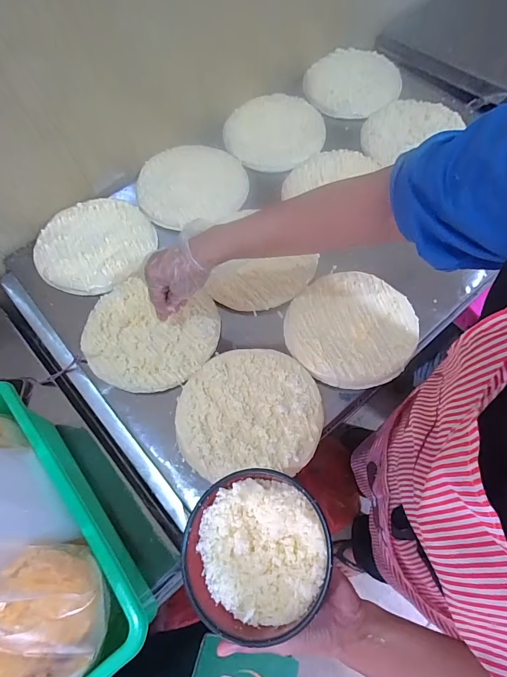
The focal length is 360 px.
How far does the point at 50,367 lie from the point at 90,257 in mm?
199

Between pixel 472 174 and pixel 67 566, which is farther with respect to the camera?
pixel 67 566

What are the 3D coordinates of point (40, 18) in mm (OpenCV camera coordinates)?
(-283, -425, 557)

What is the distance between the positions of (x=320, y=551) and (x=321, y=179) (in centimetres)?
63.8

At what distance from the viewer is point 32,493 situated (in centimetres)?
38.2

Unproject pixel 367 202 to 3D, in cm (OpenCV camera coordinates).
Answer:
(12.2, -14.0, 38.6)

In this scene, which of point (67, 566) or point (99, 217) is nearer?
point (67, 566)

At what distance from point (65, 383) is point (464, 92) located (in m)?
1.01

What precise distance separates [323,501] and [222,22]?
1.22m

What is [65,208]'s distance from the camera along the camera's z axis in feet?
2.33

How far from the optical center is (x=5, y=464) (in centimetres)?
39.3

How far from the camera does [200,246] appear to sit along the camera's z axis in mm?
436

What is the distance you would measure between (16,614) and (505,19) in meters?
1.53

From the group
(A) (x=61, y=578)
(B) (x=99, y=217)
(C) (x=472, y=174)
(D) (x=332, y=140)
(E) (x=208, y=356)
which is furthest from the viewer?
(D) (x=332, y=140)

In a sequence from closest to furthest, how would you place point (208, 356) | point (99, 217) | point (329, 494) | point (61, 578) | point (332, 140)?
point (61, 578), point (208, 356), point (99, 217), point (332, 140), point (329, 494)

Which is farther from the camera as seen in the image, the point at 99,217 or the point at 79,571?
the point at 99,217

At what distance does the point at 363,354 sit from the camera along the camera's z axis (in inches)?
20.02

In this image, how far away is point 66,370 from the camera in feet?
2.01

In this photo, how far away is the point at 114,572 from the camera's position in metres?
0.38

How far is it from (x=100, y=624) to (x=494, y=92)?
1.12 meters

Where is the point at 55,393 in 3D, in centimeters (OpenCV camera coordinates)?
(-33.6, 9.8, 63.2)

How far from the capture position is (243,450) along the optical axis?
0.46 meters

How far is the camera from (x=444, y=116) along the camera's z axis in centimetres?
72.8
